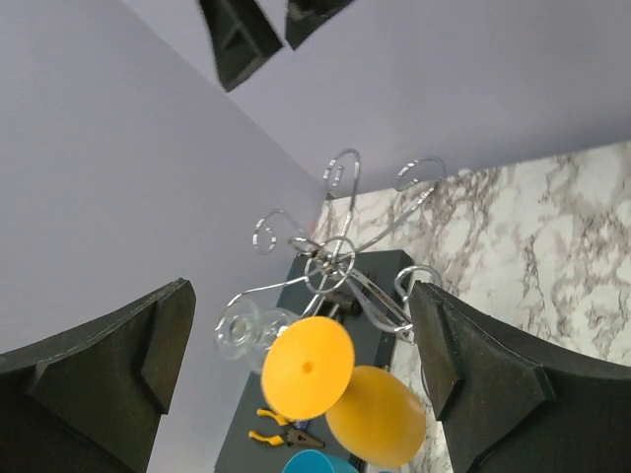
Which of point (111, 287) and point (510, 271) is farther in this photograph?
point (111, 287)

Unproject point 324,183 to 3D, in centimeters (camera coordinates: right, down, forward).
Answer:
(1.6, -14.8, 99.6)

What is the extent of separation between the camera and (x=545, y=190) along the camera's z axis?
609 mm

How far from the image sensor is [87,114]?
0.63 meters

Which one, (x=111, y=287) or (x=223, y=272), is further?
(x=223, y=272)

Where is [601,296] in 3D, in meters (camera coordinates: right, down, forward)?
(0.357, 0.069, 0.482)

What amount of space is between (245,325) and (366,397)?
125mm

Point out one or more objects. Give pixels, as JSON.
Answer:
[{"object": "orange wine glass", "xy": [313, 370]}, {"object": "wine glass rack", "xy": [334, 264]}, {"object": "clear glass", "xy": [239, 332]}]

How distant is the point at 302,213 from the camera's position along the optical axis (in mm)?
950

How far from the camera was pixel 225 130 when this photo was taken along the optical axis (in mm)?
812

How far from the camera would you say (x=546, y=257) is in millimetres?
553

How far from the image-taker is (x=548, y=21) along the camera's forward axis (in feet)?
1.61

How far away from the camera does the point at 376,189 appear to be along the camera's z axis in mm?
939

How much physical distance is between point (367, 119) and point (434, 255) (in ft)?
0.96

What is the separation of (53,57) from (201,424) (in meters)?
0.68

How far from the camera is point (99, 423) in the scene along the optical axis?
0.09 m

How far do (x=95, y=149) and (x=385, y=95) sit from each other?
0.50m

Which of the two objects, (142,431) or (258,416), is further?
(258,416)
